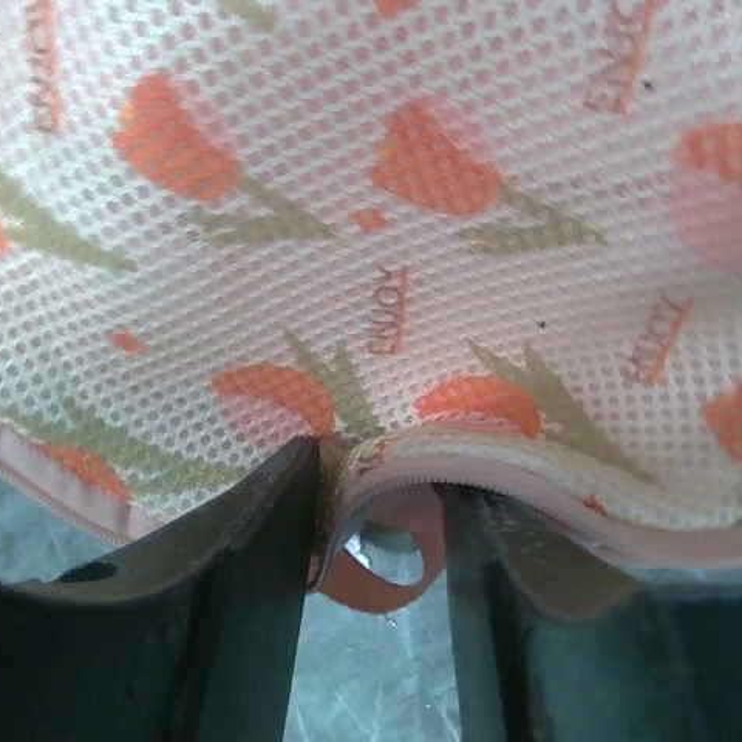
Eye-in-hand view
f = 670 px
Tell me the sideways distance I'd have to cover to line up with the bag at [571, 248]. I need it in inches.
1.4 inches right
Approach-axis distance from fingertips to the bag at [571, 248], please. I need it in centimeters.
1.0 centimeters
